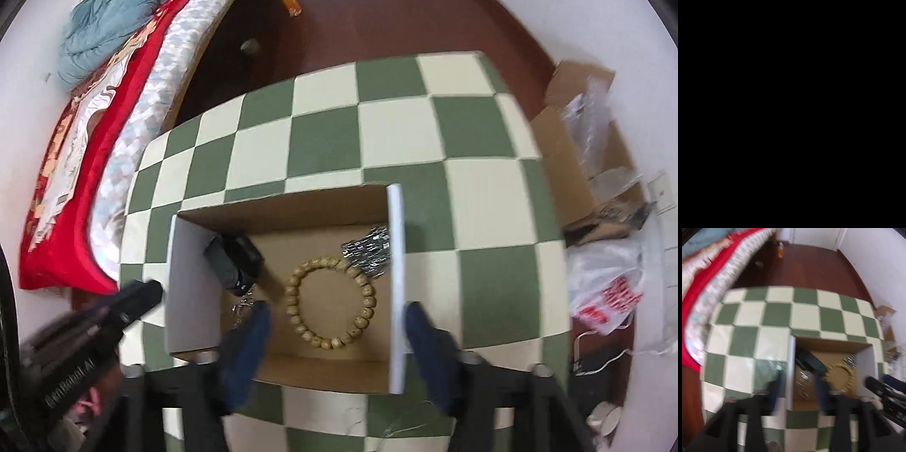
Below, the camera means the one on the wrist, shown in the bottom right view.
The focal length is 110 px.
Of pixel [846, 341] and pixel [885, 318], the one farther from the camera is pixel [885, 318].
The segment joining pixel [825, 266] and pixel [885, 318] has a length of 102.3 cm.
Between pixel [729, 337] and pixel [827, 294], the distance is 32.0 cm.
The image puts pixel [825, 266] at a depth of 113.1 cm.
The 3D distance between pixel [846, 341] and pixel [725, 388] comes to 28.9 cm.
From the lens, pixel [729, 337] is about 23.9 cm away.
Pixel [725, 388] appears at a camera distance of 19.4 cm.
